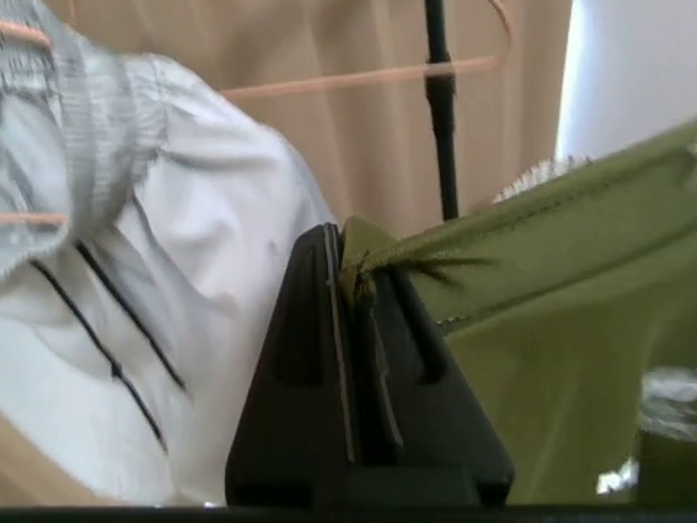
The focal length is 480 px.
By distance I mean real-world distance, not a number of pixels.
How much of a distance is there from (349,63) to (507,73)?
1.559 feet

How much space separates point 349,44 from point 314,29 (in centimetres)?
7.6

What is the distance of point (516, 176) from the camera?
1.29 metres

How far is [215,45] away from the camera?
0.63m

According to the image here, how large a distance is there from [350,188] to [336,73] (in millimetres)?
210

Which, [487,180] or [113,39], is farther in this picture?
[487,180]

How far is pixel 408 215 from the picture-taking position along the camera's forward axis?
1.05 meters

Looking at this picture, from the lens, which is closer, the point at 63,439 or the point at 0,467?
the point at 63,439

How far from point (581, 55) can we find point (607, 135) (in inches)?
9.10

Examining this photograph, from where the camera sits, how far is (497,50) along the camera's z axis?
3.398ft

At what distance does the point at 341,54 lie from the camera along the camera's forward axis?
30.16 inches

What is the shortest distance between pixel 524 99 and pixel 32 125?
114.0cm

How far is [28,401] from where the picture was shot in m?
0.44

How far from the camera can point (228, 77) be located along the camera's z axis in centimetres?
65.9

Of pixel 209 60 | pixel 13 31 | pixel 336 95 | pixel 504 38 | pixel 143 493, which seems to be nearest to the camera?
pixel 13 31

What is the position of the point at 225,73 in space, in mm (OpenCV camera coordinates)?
(-175, -266, 655)

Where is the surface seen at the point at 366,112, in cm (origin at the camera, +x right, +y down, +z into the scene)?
(2.7, -26.5, 85.1)

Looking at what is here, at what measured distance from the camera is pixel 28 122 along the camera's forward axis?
25.8cm

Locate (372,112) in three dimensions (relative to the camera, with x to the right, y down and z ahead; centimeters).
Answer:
(3.8, -26.7, 85.9)

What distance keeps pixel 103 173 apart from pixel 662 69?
1.37m

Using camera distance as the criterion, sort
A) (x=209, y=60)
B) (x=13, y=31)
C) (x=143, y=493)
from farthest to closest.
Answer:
(x=209, y=60)
(x=143, y=493)
(x=13, y=31)

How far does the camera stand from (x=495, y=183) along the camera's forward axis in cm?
124.3

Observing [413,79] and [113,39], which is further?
[413,79]
